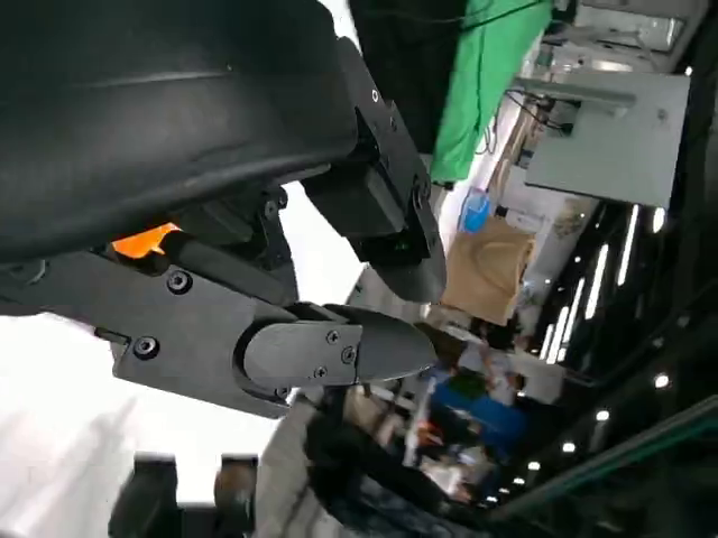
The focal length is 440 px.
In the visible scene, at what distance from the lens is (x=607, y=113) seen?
1264mm

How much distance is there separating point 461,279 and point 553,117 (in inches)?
22.29

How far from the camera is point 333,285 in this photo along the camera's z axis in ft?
2.424

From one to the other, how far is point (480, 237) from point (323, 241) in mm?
895

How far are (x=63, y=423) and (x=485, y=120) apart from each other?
2.857 ft

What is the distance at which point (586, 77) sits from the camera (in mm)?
1322

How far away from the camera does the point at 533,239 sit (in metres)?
1.392

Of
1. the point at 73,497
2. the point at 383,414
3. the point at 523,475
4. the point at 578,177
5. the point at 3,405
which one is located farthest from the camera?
the point at 523,475

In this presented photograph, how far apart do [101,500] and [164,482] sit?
12.0cm

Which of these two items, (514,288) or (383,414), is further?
(383,414)

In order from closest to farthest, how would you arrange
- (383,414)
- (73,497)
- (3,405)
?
1. (3,405)
2. (73,497)
3. (383,414)

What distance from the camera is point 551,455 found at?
4907mm

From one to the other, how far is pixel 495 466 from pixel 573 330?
1.970m

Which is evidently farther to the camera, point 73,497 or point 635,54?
point 635,54

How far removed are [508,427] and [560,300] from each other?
5.934 feet

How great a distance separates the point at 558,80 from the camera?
52.10 inches

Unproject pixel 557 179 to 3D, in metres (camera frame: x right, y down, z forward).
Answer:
(0.521, -0.248, 1.196)

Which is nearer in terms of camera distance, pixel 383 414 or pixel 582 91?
pixel 582 91

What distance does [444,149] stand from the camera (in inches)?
34.09

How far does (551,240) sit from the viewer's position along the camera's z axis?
611.0 cm

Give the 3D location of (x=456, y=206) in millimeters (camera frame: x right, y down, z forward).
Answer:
(252, -178, 1225)

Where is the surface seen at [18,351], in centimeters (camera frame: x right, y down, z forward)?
(-20.5, 4.8, 25.8)

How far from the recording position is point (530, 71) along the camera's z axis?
4.745 ft
